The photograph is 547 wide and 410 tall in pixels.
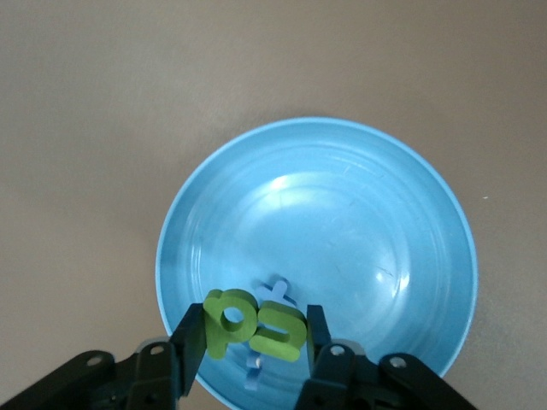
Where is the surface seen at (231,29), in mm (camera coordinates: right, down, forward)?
(-31, -124, 227)

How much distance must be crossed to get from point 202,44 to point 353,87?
0.355ft

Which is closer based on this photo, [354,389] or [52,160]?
[354,389]

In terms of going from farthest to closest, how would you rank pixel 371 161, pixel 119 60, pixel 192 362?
pixel 119 60 → pixel 371 161 → pixel 192 362

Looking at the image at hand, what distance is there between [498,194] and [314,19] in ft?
0.56

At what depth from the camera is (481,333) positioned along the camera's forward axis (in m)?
0.23

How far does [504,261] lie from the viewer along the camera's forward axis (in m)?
0.22

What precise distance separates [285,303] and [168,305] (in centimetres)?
7.8

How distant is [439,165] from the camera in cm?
22.1

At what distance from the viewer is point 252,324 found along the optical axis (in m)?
0.15

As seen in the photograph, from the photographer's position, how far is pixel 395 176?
21.0 cm

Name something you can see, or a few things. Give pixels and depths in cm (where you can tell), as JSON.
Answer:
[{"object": "blue plate", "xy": [359, 214], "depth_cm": 22.2}, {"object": "blue cross-shaped letter", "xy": [275, 295]}]

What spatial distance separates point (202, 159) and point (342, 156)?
0.318 feet

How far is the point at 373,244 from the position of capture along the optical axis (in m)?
0.22

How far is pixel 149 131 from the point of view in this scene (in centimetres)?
23.5

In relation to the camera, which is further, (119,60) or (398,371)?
(119,60)

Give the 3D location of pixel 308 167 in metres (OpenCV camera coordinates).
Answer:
(0.021, -0.027, 0.220)

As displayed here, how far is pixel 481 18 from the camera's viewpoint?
0.704ft
